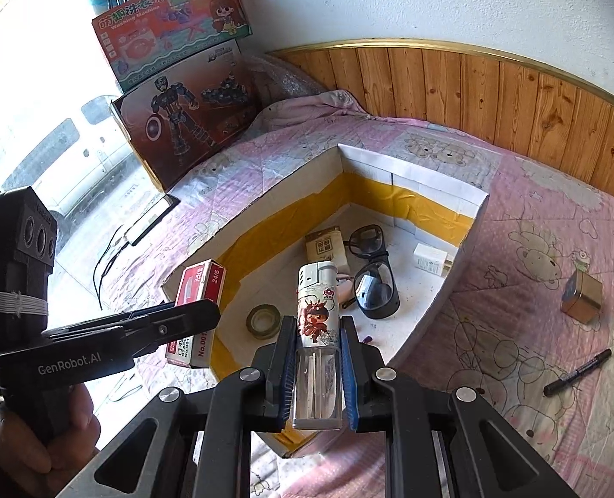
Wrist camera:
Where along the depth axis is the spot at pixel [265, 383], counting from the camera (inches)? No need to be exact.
3
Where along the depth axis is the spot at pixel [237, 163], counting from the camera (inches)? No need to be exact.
27
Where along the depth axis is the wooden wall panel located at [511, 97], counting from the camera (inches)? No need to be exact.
15
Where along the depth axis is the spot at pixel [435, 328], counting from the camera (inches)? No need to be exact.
11
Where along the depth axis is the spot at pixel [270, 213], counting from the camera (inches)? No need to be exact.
13
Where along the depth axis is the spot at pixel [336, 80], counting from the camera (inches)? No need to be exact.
26
